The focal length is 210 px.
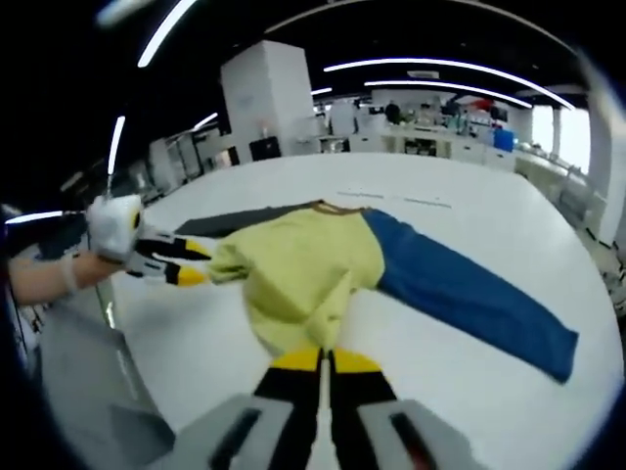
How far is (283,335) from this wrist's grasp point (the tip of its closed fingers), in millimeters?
93

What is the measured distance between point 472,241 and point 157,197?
20.175ft

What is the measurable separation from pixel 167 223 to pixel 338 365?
83.7 cm

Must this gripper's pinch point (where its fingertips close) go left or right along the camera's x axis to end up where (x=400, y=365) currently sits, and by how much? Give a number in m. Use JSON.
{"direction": "right", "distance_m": 0.063}

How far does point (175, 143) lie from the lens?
161.79 inches

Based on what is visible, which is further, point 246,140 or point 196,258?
point 246,140

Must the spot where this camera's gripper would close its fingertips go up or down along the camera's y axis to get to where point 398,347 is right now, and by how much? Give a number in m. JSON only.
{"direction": "down", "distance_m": 0.041}

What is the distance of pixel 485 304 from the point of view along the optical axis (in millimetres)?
188

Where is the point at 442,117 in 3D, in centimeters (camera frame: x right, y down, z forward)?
(321.5, -360.7, 393.1)

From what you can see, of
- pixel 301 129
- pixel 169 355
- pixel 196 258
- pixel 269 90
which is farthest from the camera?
pixel 301 129

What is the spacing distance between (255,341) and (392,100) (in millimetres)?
6954

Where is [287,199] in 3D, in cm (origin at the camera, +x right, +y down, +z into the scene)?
(-9.8, -14.6, 55.5)

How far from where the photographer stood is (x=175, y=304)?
0.902ft

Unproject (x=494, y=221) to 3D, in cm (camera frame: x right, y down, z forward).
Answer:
(37.4, -6.5, 32.9)

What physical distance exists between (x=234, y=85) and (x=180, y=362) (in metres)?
3.370

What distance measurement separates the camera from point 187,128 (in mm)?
4176

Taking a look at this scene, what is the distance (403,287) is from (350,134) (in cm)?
228.6

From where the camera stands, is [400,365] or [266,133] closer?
[400,365]

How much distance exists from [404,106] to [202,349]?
6.932 metres

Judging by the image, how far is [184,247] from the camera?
264 millimetres

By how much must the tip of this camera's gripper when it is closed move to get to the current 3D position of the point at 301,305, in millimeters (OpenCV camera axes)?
(-32, -1, 76)

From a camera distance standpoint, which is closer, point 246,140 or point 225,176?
point 225,176

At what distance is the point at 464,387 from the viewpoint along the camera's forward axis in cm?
12.6

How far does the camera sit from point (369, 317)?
218mm

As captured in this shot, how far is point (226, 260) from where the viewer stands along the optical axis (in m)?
0.319

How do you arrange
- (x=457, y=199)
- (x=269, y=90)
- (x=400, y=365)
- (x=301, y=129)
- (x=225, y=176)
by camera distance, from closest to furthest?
(x=400, y=365) → (x=457, y=199) → (x=225, y=176) → (x=269, y=90) → (x=301, y=129)

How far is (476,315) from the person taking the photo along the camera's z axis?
0.591 ft
